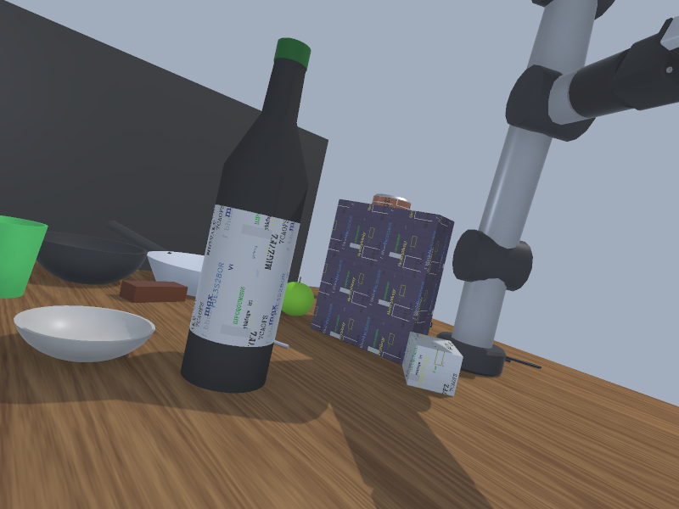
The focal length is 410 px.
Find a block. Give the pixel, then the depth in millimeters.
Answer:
(153, 291), 565 millimeters

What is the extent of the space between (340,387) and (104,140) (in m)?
0.914

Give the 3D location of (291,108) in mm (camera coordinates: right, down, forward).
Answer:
(-41, -126, 351)

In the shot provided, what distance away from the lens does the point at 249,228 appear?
1.079 feet

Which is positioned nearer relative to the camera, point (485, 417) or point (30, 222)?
point (485, 417)

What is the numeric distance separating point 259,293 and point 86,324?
0.184 m

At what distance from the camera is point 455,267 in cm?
62.5

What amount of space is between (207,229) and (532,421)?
1.000 meters

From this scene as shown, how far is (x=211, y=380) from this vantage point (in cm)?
33.4

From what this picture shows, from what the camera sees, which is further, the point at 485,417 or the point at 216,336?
the point at 485,417

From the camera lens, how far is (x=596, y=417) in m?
0.494

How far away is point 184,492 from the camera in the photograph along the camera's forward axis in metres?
0.210

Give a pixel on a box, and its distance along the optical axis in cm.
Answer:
(431, 364), 45.5 cm

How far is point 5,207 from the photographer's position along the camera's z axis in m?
0.892

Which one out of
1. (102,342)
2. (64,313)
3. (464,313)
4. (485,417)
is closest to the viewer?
(102,342)

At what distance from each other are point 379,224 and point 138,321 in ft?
1.066

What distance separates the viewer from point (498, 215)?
1.888 ft

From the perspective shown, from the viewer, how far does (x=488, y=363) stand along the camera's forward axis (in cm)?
56.7

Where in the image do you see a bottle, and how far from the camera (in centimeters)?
[251,240], 33.0 centimeters

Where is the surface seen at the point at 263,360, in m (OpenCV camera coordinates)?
(-0.066, 0.092, 0.355)

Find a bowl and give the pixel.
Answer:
[88, 260]
